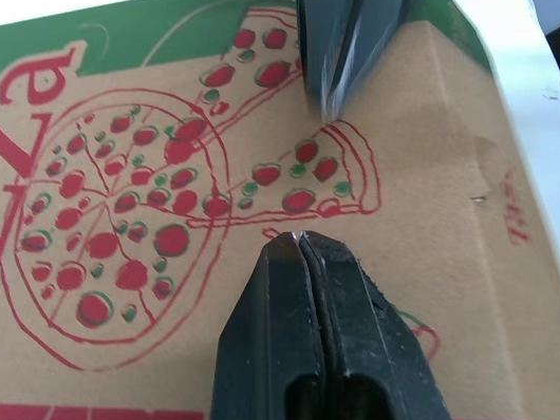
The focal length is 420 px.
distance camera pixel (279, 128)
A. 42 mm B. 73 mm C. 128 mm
C
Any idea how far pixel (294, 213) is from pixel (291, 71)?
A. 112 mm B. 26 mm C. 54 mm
C
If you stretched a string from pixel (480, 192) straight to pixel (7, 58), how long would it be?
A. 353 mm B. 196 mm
B
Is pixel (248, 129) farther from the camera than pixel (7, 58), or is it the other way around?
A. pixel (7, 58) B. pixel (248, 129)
A
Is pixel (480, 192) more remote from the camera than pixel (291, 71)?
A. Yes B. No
B
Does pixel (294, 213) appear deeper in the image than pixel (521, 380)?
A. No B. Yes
B
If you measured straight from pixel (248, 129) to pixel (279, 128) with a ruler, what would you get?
10 mm
